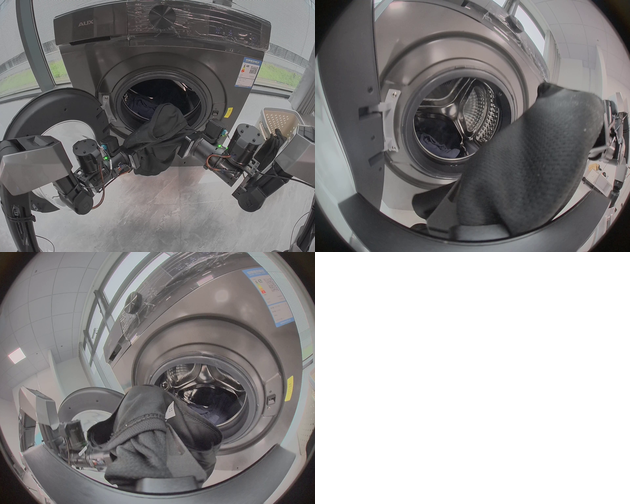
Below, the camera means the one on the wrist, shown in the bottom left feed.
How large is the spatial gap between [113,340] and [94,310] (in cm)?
253.6

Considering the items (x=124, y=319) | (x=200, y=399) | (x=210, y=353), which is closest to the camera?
(x=210, y=353)

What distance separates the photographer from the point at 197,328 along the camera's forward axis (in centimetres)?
13.3

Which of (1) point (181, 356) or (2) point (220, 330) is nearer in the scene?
(2) point (220, 330)

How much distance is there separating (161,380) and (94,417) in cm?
28.5

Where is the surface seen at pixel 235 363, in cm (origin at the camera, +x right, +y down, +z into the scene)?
(13.8, -2.5, 11.8)

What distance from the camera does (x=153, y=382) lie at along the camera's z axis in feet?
0.817

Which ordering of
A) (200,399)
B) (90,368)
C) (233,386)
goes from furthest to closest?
(90,368), (200,399), (233,386)

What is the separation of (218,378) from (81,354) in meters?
4.226

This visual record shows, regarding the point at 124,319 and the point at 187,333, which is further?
the point at 124,319

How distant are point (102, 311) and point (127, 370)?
1.834 m

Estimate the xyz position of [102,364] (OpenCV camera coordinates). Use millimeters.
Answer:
(-1620, -382, 2222)

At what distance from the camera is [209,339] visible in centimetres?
13.1

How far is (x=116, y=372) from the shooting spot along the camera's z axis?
14.18 inches

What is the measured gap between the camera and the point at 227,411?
31.6cm

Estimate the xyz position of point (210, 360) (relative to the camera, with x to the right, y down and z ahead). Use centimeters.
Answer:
(9.7, -3.0, 14.2)

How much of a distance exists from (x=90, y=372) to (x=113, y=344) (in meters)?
3.477

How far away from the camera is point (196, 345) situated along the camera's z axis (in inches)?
5.94

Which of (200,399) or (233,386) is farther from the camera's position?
(200,399)

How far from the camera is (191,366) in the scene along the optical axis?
1.465ft

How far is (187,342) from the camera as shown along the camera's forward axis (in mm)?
157

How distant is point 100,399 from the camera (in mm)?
265

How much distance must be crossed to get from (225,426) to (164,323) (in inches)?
14.36
